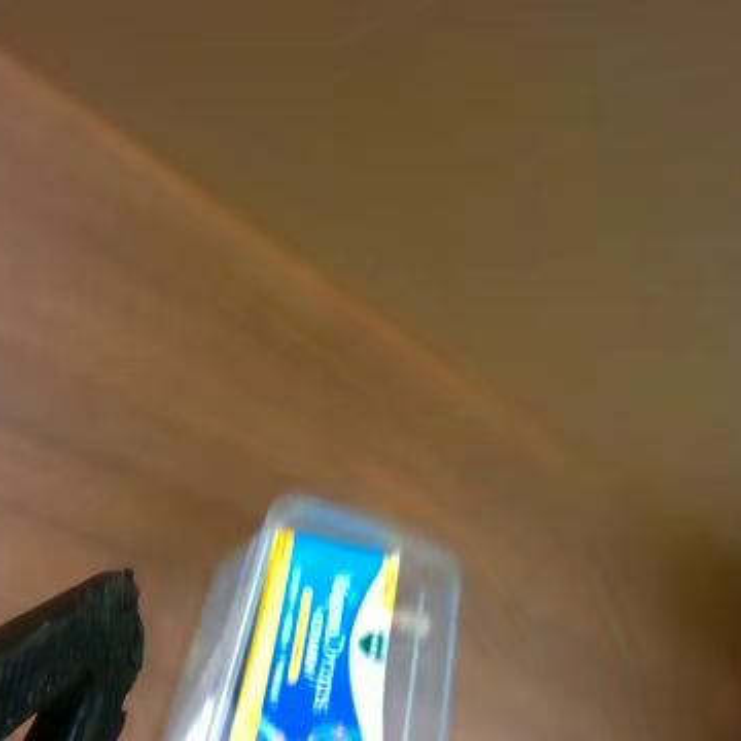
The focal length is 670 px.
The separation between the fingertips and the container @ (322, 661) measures 30.1 centimetres.
